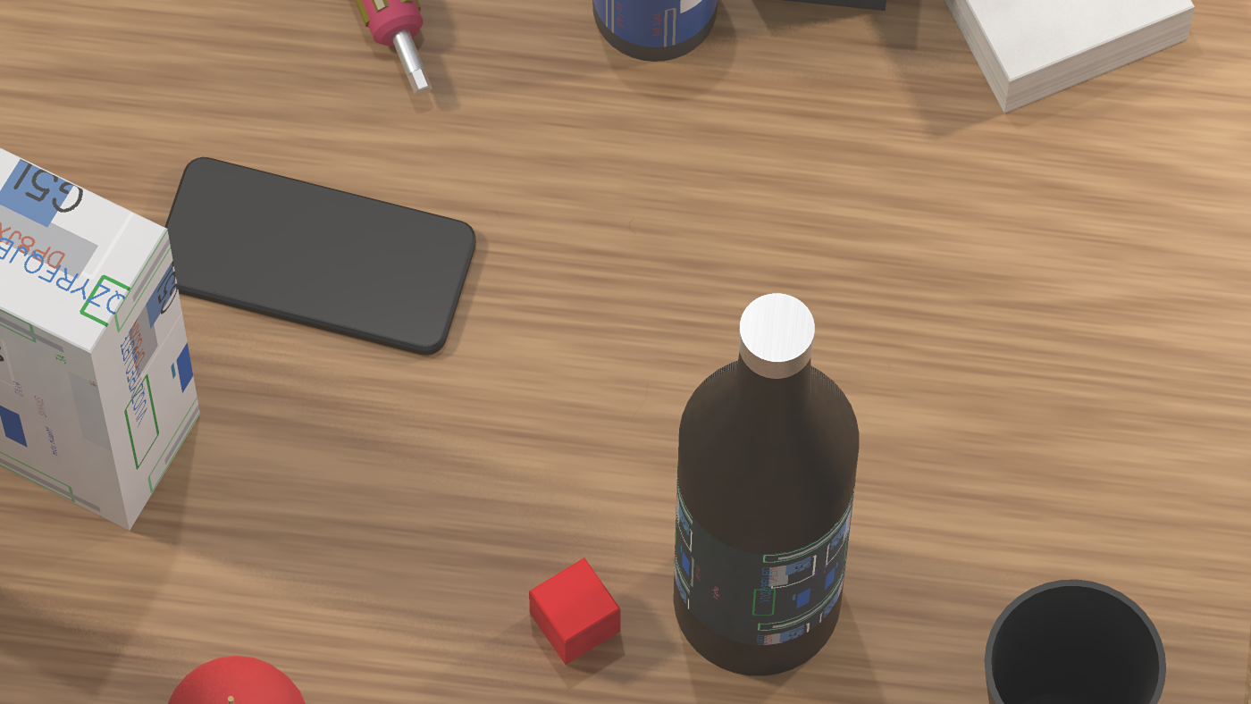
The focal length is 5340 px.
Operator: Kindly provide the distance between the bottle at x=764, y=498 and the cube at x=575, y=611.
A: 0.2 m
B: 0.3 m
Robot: A
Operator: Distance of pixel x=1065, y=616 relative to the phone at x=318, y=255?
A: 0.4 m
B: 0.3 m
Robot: A
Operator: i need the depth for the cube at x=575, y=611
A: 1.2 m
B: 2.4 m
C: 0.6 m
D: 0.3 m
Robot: B
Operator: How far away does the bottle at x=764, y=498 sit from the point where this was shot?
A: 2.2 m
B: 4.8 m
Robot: A
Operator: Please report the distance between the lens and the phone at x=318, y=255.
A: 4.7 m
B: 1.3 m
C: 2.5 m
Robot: C
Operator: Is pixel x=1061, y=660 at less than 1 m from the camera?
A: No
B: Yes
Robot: A
